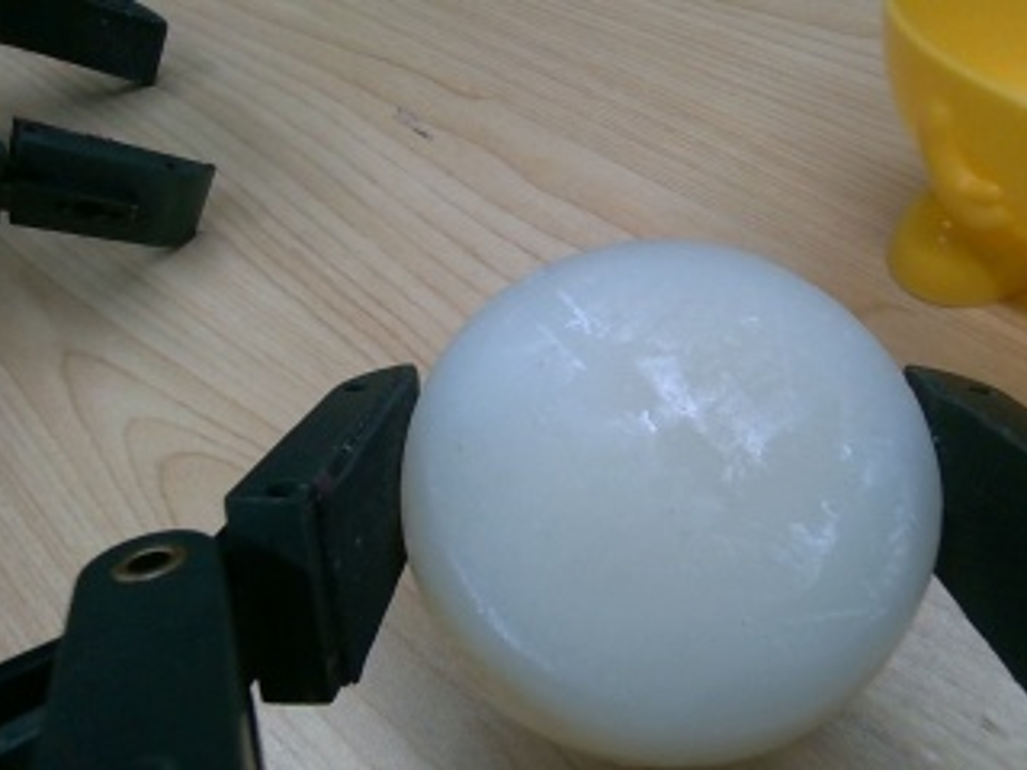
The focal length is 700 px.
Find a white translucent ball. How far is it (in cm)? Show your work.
Location: (672, 476)
Endpoints: (405, 503), (938, 503)
Size in pixels = 938 - 405 = 533 px
Physical size ~ 6.3 cm
Distance from the camera = focal length * physical size / size in pixels = 700 * 6.3 / 533 = 8.3 cm
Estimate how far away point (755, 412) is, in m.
0.08
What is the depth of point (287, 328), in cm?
16.8
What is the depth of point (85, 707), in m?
0.05
